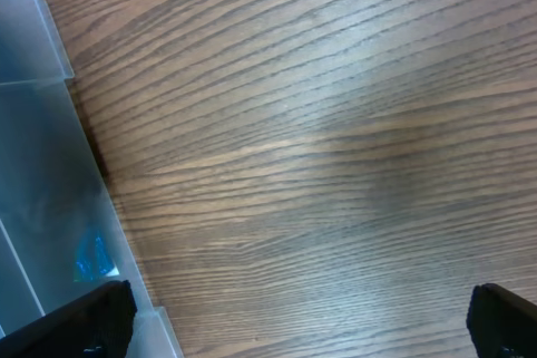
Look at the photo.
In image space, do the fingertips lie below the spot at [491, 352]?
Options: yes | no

no

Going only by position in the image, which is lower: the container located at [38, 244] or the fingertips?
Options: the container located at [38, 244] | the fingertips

the fingertips

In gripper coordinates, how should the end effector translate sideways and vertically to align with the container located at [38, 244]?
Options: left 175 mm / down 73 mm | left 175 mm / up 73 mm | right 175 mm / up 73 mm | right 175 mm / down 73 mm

left 175 mm / down 73 mm

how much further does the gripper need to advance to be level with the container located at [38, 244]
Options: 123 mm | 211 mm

123 mm

